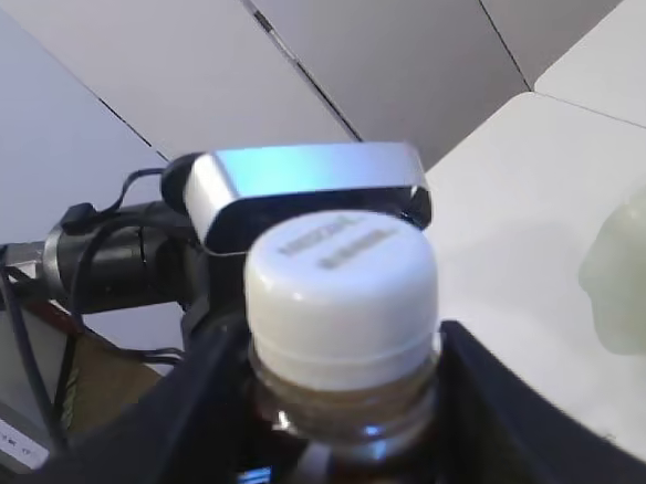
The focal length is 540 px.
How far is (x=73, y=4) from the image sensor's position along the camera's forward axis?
114.1 centimetres

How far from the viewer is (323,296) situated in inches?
3.46

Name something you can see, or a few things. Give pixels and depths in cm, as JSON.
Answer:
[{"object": "white cap", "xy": [341, 283], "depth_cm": 8.9}]

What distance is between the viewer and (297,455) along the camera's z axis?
9.7 cm

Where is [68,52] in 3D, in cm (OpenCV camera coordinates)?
(-55.3, -41.3, 118.7)

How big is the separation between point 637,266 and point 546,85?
41.1cm

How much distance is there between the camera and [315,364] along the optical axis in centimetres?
9.1

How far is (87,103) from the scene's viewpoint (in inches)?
49.19

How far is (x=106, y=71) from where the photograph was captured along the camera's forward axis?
122.0 cm

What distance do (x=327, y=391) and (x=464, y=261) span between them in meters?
0.623

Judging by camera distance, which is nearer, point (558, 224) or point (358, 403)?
point (358, 403)

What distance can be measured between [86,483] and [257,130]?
133.0 centimetres

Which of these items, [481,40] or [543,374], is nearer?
[543,374]

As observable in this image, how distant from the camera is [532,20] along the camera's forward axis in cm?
134.0

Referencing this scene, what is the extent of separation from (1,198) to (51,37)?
413 millimetres

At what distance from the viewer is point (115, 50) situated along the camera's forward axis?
1200 mm

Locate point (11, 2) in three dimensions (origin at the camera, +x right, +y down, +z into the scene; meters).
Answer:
(-0.639, -0.493, 1.119)

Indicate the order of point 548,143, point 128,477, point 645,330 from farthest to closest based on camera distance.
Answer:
1. point 548,143
2. point 645,330
3. point 128,477
